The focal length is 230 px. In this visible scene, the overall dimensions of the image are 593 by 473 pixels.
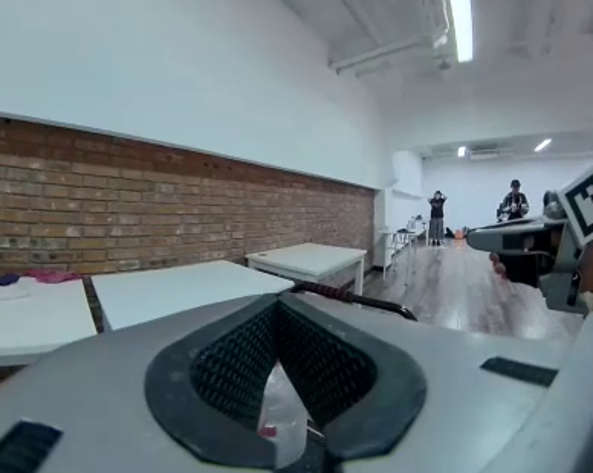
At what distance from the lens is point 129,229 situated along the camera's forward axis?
0.99m

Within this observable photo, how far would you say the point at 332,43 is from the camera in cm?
210.9

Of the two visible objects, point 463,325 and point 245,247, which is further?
point 463,325

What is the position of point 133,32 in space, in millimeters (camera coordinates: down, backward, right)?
(-950, -667, -781)

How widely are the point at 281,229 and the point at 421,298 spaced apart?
6.562ft

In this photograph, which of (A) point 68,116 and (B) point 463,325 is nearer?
(A) point 68,116

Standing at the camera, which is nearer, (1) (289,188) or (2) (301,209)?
(1) (289,188)

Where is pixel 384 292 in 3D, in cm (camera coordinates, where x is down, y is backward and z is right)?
(74.7, -299.9, 113.8)

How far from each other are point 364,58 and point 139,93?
230.0 centimetres

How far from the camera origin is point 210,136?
45.10 inches

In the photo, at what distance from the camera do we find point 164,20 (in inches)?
29.78

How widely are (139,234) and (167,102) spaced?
27.39 inches

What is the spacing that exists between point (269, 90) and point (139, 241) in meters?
1.35

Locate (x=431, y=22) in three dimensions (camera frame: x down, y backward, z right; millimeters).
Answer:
(-2089, -1565, 1485)

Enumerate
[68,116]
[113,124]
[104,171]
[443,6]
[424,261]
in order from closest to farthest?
[68,116] < [113,124] < [104,171] < [443,6] < [424,261]

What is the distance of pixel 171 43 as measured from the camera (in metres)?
0.83

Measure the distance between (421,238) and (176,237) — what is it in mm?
6996

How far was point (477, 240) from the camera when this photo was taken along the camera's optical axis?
261 mm

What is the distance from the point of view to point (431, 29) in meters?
1.46

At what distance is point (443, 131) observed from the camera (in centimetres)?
303.1

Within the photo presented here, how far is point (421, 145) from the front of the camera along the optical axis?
3279mm

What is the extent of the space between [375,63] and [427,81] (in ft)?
4.03

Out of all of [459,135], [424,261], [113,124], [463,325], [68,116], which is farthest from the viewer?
[424,261]
